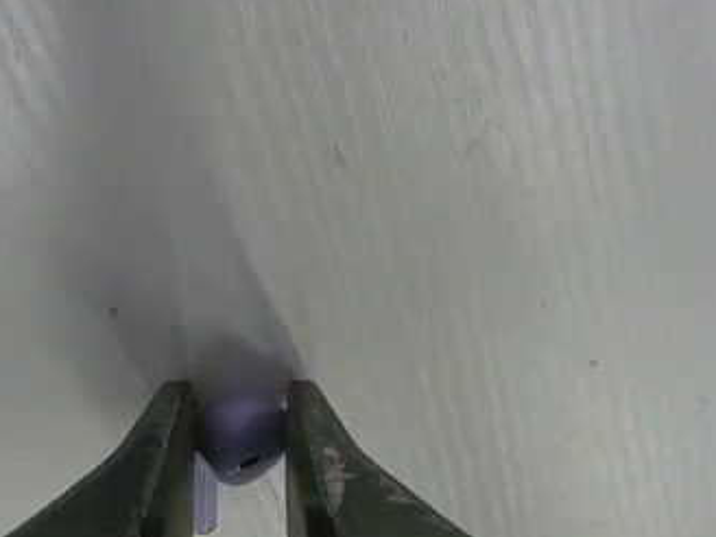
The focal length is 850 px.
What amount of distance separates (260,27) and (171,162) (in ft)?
0.078

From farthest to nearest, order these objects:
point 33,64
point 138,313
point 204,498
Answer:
point 204,498 → point 138,313 → point 33,64

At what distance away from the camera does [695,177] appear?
0.456ft

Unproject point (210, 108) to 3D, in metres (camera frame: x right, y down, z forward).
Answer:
(-0.021, -0.023, 0.120)

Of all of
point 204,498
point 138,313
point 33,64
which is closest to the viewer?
point 33,64

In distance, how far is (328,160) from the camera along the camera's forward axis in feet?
0.419

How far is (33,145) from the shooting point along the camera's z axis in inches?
4.69

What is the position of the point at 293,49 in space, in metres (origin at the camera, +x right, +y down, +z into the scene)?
(-0.009, -0.030, 0.118)

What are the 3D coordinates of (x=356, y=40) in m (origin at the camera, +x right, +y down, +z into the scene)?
(0.000, -0.031, 0.119)

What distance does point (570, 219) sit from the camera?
13.9 cm

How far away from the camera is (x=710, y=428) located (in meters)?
0.169

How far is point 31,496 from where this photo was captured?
153mm

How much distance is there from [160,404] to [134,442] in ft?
0.055

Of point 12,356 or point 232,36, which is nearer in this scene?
point 232,36

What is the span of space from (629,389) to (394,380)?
0.143 ft

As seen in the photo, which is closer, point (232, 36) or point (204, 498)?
point (232, 36)

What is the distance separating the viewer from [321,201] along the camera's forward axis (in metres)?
0.131

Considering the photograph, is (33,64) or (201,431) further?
(201,431)

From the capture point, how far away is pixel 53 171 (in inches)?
4.78

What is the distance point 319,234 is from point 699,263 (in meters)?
0.064

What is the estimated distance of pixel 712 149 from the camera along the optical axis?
0.137 metres

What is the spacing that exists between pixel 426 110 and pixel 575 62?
0.86 inches

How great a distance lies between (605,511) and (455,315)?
2.43 inches
